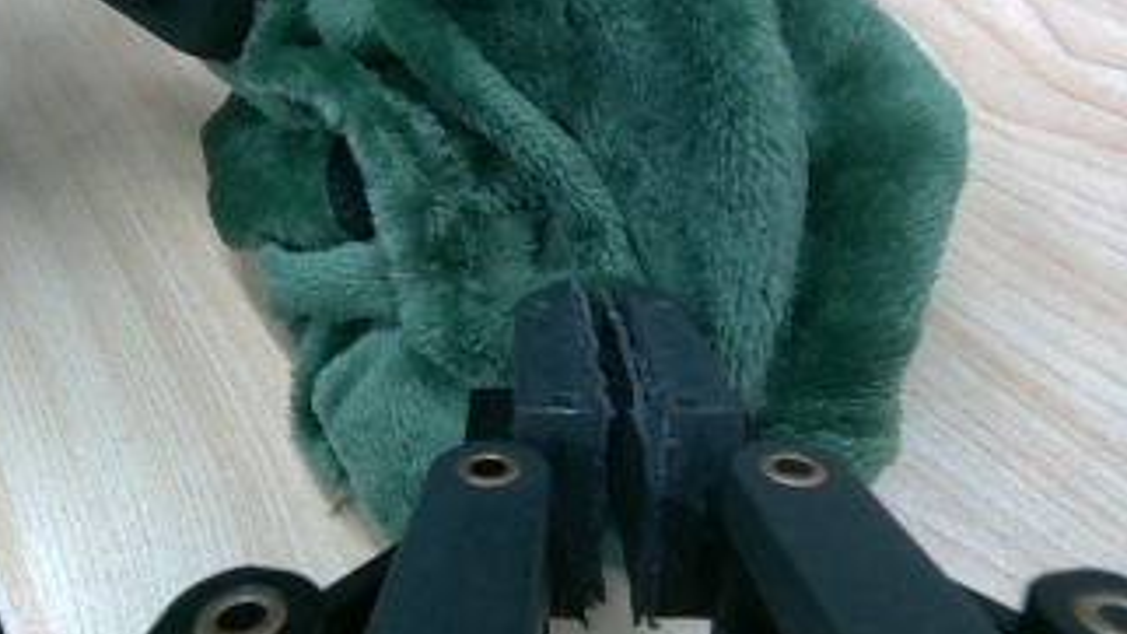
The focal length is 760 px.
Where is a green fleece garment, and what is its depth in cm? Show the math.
Pixel: (624, 99)
Edge pixels: (211, 204), (953, 204)
Apparent size = 953 - 211 = 742 px
True size ≈ 13.6 cm
Depth = focal length * true size / apparent size = 760 * 13.6 / 742 = 13.9 cm
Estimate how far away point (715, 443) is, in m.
0.074
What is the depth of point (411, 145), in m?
0.129
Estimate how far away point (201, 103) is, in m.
0.213
